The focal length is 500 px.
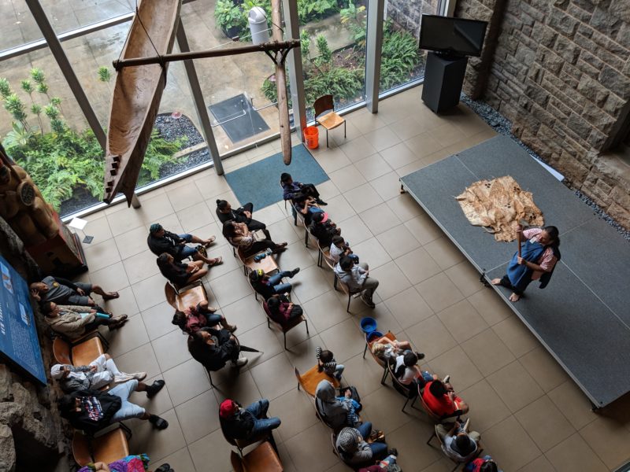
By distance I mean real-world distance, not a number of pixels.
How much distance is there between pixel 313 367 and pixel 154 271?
2.84 m

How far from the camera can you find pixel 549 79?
708 centimetres

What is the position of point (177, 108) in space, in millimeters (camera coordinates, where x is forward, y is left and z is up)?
(7445, 2064, 1911)

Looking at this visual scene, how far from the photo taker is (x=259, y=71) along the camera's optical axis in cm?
764

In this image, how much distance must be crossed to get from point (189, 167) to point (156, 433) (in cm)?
426

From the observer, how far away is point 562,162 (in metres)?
7.48

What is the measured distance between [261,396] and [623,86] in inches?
227

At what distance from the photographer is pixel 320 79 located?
8.33 m

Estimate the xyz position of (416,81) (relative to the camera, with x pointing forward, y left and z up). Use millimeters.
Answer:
(9203, -1894, 2873)

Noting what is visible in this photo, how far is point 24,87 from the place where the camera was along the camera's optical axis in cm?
627

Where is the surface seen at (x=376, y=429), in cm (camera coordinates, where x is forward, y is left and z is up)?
(535, -66, -209)

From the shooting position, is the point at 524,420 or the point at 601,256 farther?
the point at 601,256

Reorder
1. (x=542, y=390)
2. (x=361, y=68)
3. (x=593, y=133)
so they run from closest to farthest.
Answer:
(x=542, y=390) < (x=593, y=133) < (x=361, y=68)

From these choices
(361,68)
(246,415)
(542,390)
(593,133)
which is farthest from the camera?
(361,68)

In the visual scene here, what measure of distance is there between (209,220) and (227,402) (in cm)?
354

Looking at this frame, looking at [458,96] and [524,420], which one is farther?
[458,96]

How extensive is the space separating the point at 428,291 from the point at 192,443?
11.1 ft

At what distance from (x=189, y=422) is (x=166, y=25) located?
412 cm

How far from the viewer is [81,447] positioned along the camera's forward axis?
483cm

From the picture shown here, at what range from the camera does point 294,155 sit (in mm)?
8203

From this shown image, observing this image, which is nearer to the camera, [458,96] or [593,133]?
[593,133]

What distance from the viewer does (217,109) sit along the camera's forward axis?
25.4ft

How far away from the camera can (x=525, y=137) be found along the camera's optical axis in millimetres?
7957
